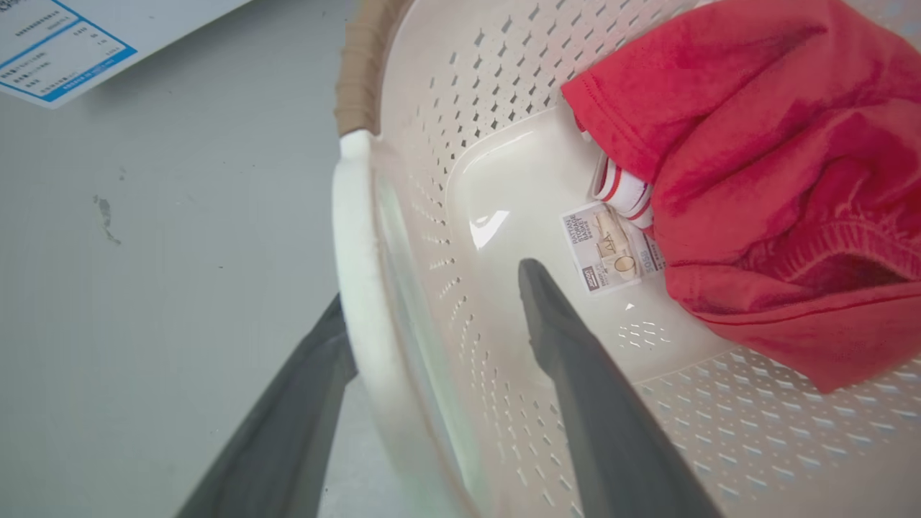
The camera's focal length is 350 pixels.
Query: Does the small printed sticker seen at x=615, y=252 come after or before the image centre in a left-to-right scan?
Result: after
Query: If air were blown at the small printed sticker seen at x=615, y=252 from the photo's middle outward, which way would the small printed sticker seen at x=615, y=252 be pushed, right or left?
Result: right
